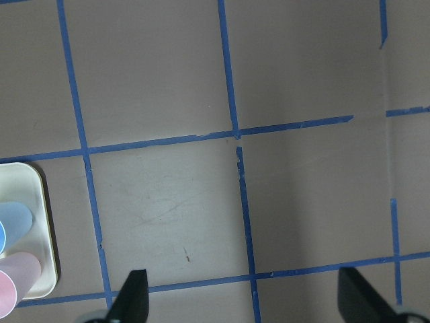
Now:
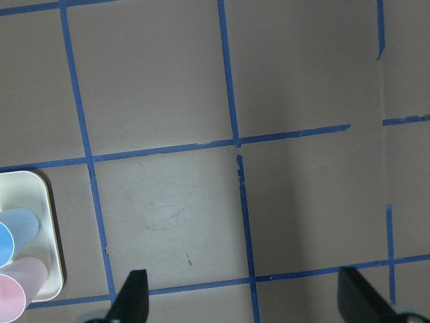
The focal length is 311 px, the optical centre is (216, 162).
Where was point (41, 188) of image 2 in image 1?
[35, 180]
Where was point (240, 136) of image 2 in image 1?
[239, 128]
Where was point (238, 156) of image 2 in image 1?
[238, 148]
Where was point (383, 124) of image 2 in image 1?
[387, 115]
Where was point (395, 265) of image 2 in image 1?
[400, 262]
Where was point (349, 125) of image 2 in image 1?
[352, 116]
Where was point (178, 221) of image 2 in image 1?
[176, 215]
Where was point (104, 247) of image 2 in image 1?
[100, 242]
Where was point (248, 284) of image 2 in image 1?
[248, 282]
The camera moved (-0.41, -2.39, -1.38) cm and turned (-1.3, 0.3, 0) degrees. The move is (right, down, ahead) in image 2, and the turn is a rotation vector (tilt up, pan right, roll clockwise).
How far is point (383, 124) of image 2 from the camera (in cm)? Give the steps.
Same point in image 1: (387, 115)
Lens distortion: small
Corrected for the turn = (387, 115) rotated by (1.3, -0.3, 0) degrees = (386, 108)
Disparity in y = 108 - 124 = -16 px
Pixels from centre = 108 - 162 = -54 px
Depth = (focal length · move down - pixels from centre · move ahead) / disparity = (311 · (-2.39) - (-54) · (-1.38)) / (-16) = (-743.29 - 74.52) / (-16) = -817.81 / (-16) = 51.1 cm
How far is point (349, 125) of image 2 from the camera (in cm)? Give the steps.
Same point in image 1: (352, 116)
Lens distortion: small
Corrected for the turn = (352, 116) rotated by (1.3, -0.3, 0) degrees = (351, 109)
Disparity in y = 109 - 125 = -16 px
Pixels from centre = 109 - 162 = -53 px
Depth = (focal length · move down - pixels from centre · move ahead) / disparity = (311 · (-2.39) - (-53) · (-1.38)) / (-16) = (-743.29 - 73.14) / (-16) = -816.43 / (-16) = 51.0 cm
